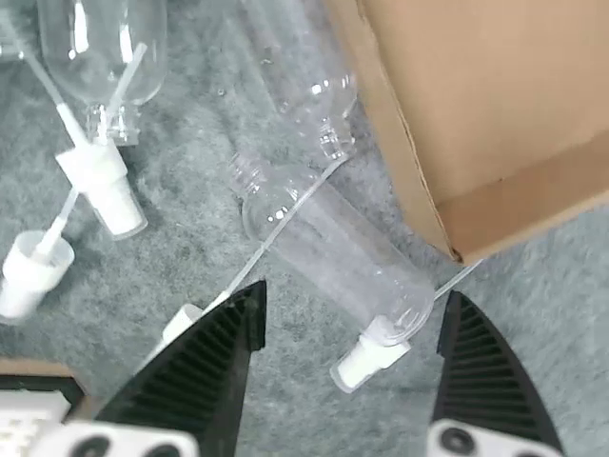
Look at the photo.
<question>Kindly provide the distance between pixel (541, 62) and the box at (476, 106). Roughly is fine. Reply in plain English.</question>
<answer>Best guess: 4 cm.</answer>
<question>How far is pixel (424, 29) from pixel (261, 157)? Roughly is fine. Reply in plain English.</question>
<answer>Looks like 10 cm.</answer>
<question>How long would a straight line from pixel (130, 284) to pixel (94, 377) be? Roughly is fine. Reply in plain English.</question>
<answer>Somewhere around 6 cm.</answer>
<question>Which is farther out, pixel (94, 377) or pixel (56, 177)? Reply in plain English.</question>
<answer>The farther one is pixel (94, 377).</answer>
<question>Distance of pixel (56, 177) relative to pixel (18, 400)? Roughly is fine. Reply in plain English.</question>
<answer>Approximately 12 cm.</answer>
